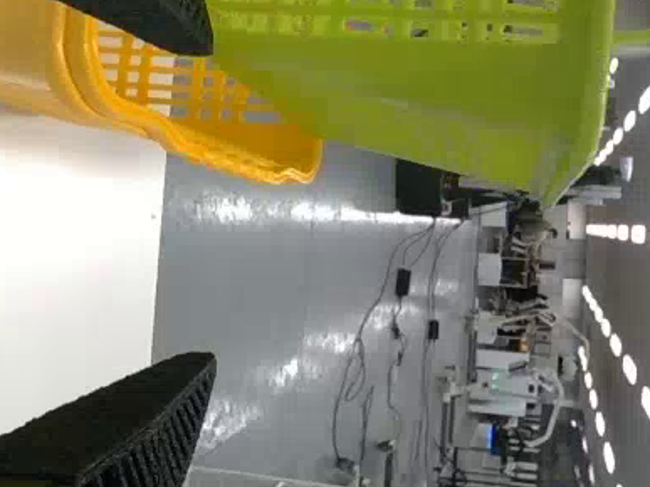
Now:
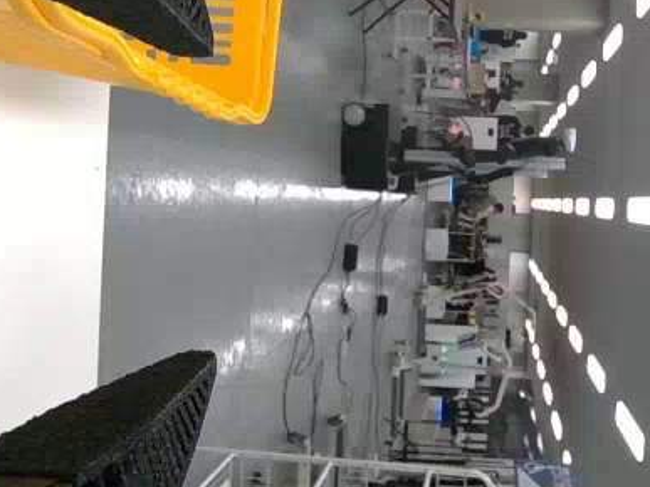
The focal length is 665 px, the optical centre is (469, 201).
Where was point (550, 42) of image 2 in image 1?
[606, 67]
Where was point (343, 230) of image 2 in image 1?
[396, 255]
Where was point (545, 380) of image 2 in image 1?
[597, 410]
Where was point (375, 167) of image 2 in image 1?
[429, 193]
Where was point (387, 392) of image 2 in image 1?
[436, 418]
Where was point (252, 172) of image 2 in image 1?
[309, 197]
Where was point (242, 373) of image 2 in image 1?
[293, 396]
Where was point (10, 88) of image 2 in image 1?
[71, 141]
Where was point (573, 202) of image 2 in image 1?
[629, 229]
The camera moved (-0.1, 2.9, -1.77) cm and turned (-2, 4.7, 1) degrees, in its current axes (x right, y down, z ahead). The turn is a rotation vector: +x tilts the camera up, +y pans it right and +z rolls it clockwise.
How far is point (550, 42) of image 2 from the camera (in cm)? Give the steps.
Same point in image 1: (606, 67)
Lens distortion: small
With the camera's turn undone = (606, 67) rotated by (2, -4.7, -1) degrees = (548, 43)
Parallax in x = 548 − 550 = -2 px, too small to triangulate
Depth by eye ≈ 847.9 cm
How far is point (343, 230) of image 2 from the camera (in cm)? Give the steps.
Same point in image 1: (396, 255)
Lens distortion: small
With the camera's turn undone = (396, 255) rotated by (2, -4.7, -1) degrees = (341, 234)
Parallax in y = 234 − 230 = 4 px, too small to triangulate
Depth by eye ≈ 474.6 cm
